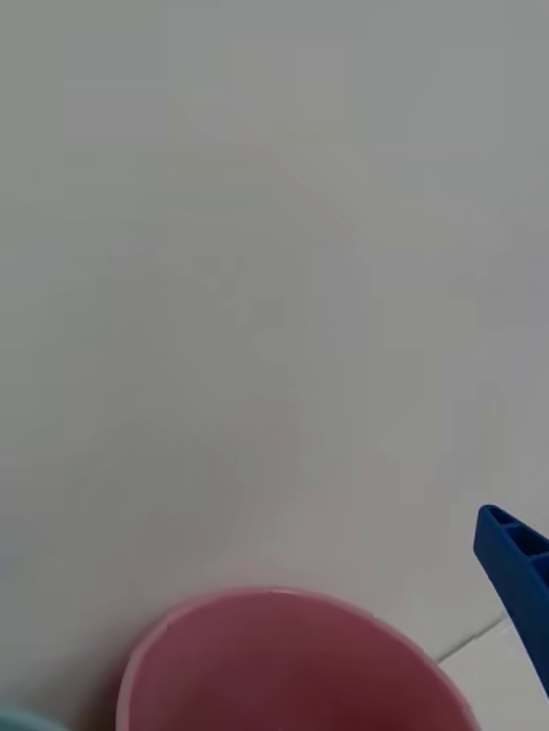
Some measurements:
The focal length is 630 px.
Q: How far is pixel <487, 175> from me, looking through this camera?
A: The camera is 37.2 cm from pixel <487, 175>.
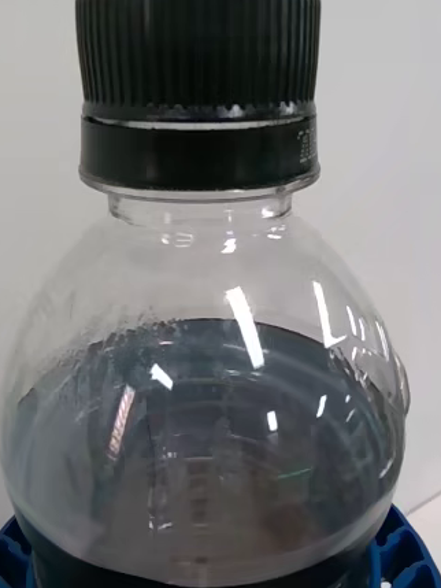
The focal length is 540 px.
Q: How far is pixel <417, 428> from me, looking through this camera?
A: The camera is 57.5 cm from pixel <417, 428>.
